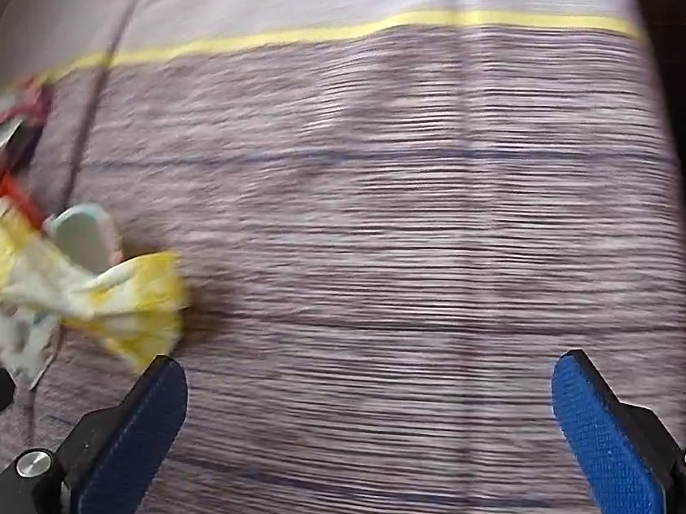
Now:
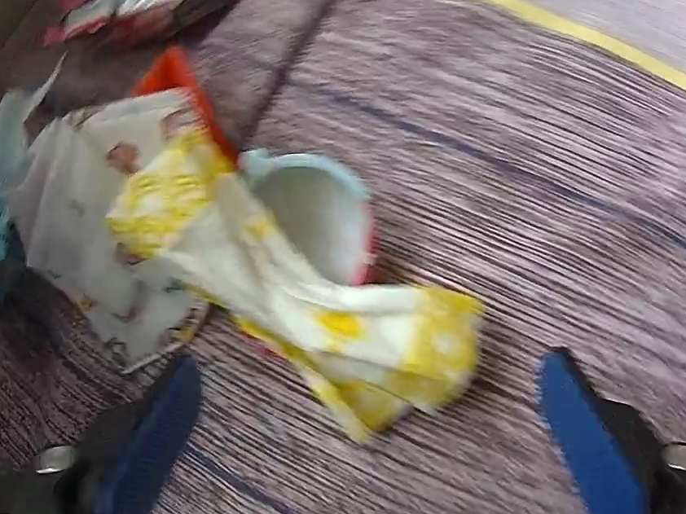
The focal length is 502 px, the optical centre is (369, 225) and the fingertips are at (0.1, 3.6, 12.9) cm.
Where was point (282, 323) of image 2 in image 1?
[73, 308]
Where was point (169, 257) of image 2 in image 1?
[7, 291]
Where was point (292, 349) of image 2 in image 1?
[89, 325]
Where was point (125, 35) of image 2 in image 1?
out of view
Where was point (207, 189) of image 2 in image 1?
[15, 244]
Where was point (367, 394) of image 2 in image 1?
[140, 340]
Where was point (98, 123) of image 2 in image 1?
out of view
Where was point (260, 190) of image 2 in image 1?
[57, 239]
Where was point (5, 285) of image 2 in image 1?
out of view
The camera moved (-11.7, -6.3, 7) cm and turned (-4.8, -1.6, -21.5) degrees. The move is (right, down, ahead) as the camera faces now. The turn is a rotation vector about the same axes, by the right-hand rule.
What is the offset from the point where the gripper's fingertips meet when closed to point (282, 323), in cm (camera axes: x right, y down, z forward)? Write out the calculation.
Same point in image 1: (73, 308)
Lens distortion: too large to triangulate
Depth by eye ≈ 15.3 cm
Right of the camera = (x − centre x) × depth ÷ focal length = (282 − 369) × 15.3 ÷ 502 = -2.7 cm
Down from the camera = (y − centre y) × depth ÷ focal length = (323 − 225) × 15.3 ÷ 502 = 3.0 cm
Offset = (right, down, depth) − fingertips = (-2.7, 3.0, 15.3) − (0.1, 3.6, 12.9) = (-2.8, -0.6, 2.4) cm
Is that point where the fingertips would close? no
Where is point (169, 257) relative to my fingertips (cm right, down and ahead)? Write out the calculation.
Same point in image 1: (7, 291)
Lens distortion: too large to triangulate
Depth by eye ≈ 14.4 cm
Right of the camera ≈ -6.1 cm
Down from the camera ≈ 1.0 cm
Offset = (right, down, depth) − fingertips = (-6.1, 1.0, 14.4) − (0.1, 3.6, 12.9) = (-6.2, -2.6, 1.5) cm
Is that point where the fingertips would close? no
